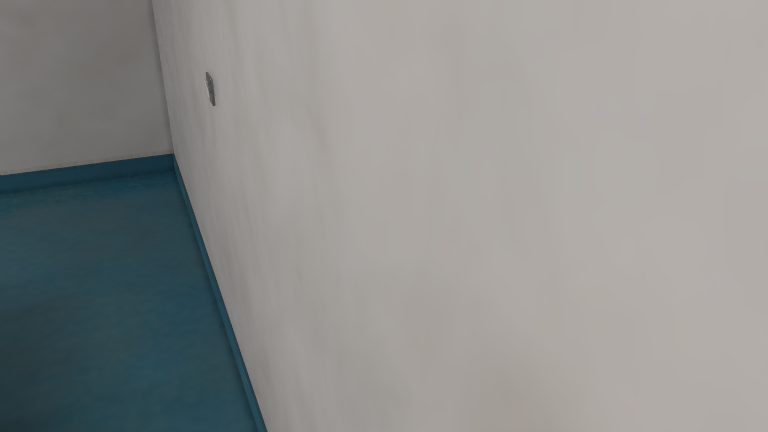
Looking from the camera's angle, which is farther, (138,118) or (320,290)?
(138,118)

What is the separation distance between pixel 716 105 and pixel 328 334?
89.5cm

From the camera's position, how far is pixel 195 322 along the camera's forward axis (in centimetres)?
282.2

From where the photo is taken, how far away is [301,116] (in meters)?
1.04

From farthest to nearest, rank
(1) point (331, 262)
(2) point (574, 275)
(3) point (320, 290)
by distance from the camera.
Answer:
(3) point (320, 290), (1) point (331, 262), (2) point (574, 275)

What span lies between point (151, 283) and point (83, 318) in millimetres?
354

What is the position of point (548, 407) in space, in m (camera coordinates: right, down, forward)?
(0.132, 0.153, 0.501)

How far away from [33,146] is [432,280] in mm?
3849

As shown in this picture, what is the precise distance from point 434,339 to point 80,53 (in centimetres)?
366.6

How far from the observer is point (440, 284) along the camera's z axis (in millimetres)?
650

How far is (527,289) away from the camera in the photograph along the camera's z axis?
1.639 ft

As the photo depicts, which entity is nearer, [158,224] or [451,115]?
[451,115]

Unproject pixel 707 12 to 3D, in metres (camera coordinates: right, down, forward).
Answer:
(0.160, -0.100, 0.309)

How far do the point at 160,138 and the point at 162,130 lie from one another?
0.06m

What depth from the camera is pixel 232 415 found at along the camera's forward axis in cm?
235.2

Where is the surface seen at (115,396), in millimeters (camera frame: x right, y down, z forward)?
(-1038, 698, 2419)

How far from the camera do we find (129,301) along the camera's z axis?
2.94 meters

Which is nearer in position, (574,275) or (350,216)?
(574,275)

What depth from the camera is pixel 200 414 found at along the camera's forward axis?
235.2 cm

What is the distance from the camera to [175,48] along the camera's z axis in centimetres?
285.1

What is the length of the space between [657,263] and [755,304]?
2.47 inches

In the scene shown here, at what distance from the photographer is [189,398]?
2420 mm

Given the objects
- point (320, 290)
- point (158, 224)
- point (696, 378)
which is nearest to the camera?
point (696, 378)
